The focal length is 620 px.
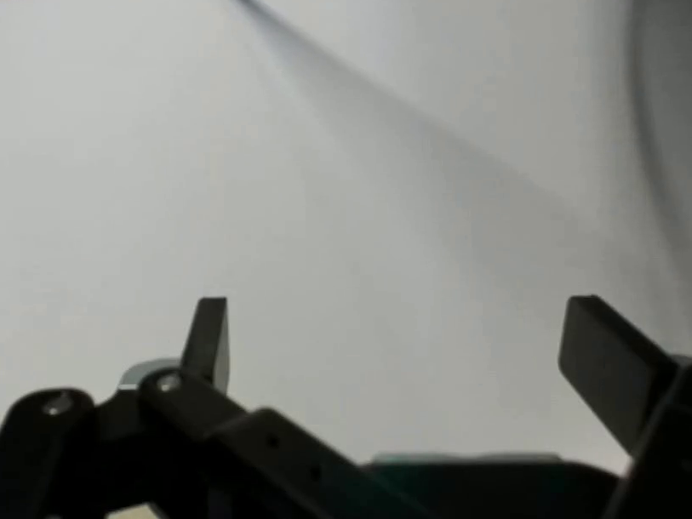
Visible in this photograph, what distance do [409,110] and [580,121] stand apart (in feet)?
0.279

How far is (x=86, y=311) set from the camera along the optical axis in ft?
1.173

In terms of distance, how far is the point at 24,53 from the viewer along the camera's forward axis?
0.348 m

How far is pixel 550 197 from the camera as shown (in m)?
0.333

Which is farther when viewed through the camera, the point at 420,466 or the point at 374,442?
the point at 374,442

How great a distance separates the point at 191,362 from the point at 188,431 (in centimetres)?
2.8

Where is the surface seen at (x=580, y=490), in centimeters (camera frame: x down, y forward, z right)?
(3.3, 9.5, 3.3)

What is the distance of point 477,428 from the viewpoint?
13.62 inches

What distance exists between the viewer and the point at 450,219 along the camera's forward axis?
338mm

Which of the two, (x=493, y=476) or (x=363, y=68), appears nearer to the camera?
(x=493, y=476)

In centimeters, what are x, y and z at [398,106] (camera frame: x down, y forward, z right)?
(-8.2, 33.5, 2.7)

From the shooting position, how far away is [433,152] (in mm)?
336

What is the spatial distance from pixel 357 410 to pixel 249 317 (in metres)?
0.079

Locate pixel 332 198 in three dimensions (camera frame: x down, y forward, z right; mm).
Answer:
(-33, 342, -8)

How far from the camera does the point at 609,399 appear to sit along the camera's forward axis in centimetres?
14.5

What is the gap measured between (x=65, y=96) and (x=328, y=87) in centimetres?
15.4

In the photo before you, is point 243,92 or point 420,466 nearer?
point 420,466

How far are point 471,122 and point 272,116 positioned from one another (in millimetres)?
106

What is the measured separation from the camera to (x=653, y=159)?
1.077 ft

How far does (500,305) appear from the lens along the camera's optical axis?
340 mm

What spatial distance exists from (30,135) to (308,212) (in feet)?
0.566
